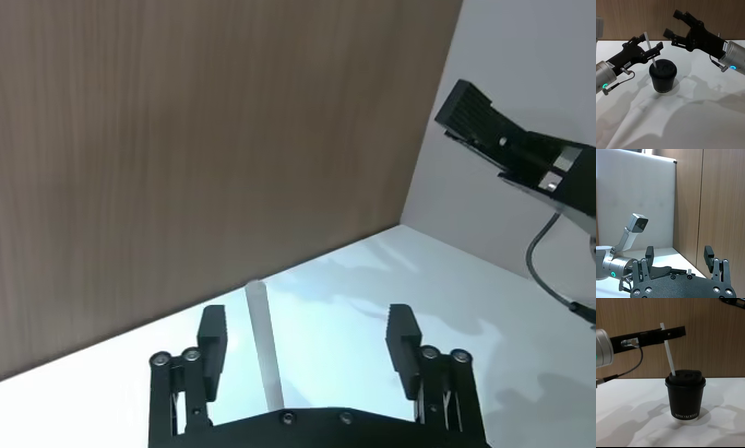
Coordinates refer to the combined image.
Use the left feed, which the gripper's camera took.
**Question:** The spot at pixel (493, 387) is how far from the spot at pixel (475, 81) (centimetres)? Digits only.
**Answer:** 47.4

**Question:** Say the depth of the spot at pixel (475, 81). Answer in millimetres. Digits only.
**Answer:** 694

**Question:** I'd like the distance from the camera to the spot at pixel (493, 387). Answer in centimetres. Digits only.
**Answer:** 45.9

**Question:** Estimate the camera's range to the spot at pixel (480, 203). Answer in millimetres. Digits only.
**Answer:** 736

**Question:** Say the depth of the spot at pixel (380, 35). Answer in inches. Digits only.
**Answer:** 21.8

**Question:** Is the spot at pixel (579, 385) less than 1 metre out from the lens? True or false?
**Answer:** True

